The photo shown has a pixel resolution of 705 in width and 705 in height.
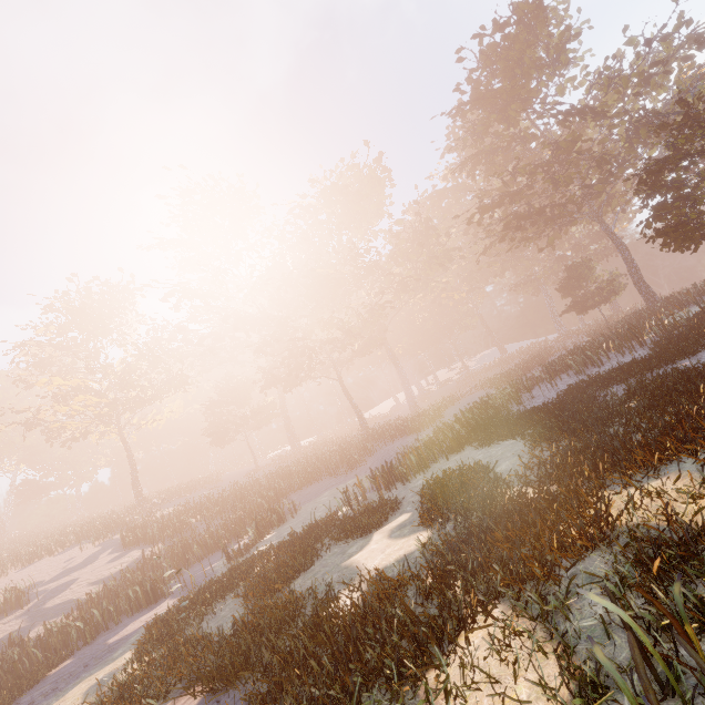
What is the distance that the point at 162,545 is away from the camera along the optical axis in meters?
23.8

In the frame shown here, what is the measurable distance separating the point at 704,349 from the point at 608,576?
1237 centimetres

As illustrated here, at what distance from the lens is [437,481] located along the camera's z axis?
11509 millimetres

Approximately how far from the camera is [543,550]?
5637 millimetres

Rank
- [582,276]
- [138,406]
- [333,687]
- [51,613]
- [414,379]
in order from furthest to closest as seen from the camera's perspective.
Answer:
[414,379], [138,406], [582,276], [51,613], [333,687]

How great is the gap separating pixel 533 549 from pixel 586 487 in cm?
209

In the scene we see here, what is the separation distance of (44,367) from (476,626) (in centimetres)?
5089

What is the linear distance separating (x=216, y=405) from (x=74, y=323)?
1849 cm

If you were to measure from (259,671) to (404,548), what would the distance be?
12.1 ft

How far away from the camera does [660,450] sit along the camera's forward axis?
6713 mm

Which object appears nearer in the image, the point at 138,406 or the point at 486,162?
the point at 486,162

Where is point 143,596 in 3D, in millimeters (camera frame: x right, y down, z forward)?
(-9315, 10888, 15847)

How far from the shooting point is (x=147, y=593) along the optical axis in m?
16.2

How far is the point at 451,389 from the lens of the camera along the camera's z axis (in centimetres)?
5836

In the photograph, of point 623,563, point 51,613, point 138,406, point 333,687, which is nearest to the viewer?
point 623,563

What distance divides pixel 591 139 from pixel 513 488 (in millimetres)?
28117

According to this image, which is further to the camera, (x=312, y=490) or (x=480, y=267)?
(x=480, y=267)

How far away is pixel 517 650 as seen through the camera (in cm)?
380

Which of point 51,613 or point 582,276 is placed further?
point 582,276

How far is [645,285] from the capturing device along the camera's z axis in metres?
29.2

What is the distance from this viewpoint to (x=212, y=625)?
393 inches

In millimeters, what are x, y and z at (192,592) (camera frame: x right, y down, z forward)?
(-6171, 9238, 13688)

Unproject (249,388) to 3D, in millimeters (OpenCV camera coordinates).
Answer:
(-14266, 4986, 49390)
